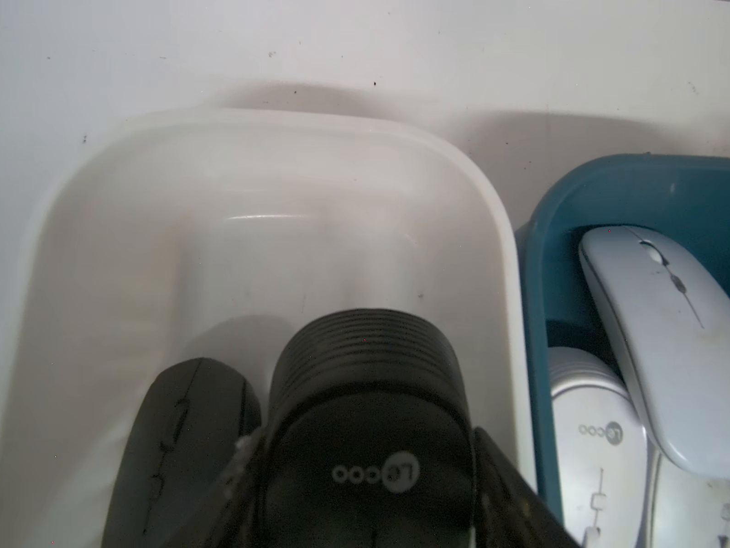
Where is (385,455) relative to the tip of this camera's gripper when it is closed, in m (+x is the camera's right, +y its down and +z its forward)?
(0.004, -0.011, -0.027)

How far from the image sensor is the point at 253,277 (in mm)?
164

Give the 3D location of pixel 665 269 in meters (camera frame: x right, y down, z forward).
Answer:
(0.144, -0.002, 0.146)

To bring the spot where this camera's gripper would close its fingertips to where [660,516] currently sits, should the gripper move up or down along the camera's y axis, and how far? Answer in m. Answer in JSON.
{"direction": "down", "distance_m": 0.055}

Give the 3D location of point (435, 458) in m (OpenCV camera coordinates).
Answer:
(0.016, 0.039, 0.071)

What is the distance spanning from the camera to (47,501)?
9.7 centimetres

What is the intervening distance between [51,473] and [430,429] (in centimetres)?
11.9

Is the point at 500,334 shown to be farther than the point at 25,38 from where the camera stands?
No

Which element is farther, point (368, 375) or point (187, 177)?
point (187, 177)

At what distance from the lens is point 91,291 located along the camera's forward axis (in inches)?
4.37

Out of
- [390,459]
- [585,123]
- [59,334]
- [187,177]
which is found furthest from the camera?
[585,123]

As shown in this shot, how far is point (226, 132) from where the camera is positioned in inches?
4.66

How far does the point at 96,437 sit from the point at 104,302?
0.153 feet

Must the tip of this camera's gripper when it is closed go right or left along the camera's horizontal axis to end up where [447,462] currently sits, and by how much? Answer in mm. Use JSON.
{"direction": "right", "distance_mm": 18}

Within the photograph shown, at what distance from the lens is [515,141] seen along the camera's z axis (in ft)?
0.64

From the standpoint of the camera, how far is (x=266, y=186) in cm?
14.6

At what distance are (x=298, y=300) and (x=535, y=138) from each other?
17.8 cm

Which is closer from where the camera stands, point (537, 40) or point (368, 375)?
point (368, 375)

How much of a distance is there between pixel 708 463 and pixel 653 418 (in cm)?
2.3

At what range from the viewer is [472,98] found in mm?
198

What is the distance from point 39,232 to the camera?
0.10 metres

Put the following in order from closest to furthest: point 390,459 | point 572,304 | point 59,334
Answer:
point 390,459 < point 59,334 < point 572,304

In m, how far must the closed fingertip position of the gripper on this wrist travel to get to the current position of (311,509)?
0.03

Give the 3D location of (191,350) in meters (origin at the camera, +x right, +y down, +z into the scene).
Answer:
(-0.087, 0.036, 0.157)

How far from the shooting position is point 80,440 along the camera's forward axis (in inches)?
4.27

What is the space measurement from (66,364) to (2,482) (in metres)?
0.03

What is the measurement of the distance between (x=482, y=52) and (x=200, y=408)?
254mm
